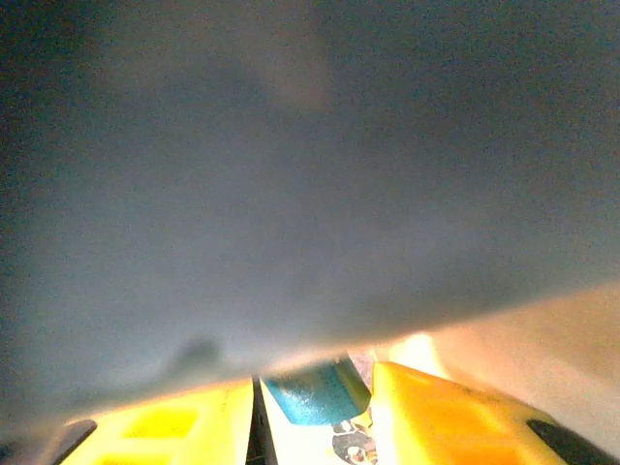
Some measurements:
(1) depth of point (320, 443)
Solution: 11.6 cm from the camera.
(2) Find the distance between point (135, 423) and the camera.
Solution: Looks like 6.6 cm.
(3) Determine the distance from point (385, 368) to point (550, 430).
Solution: Approximately 3.2 cm.
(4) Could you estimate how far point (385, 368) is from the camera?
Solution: It's 8.4 cm away.
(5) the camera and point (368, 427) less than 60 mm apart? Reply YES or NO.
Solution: NO
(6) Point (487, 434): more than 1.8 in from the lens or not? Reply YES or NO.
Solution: YES
